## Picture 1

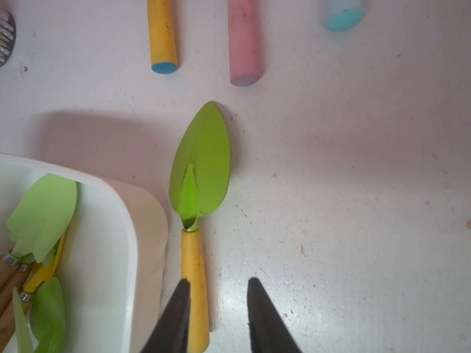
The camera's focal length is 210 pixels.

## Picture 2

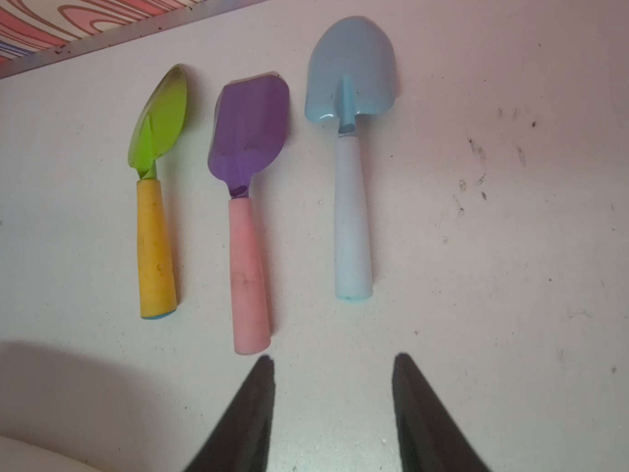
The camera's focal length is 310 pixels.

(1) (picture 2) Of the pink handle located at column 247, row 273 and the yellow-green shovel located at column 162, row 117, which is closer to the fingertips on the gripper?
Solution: pink handle
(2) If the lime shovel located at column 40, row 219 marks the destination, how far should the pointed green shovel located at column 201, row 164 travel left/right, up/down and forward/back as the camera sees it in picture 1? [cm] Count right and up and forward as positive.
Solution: [-19.5, -5.9, 6.5]
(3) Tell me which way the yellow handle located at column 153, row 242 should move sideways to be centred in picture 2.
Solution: right
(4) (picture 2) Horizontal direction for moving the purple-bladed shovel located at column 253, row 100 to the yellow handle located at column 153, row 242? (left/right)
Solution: left
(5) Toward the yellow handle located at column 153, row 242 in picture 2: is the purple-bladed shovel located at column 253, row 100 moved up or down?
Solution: down
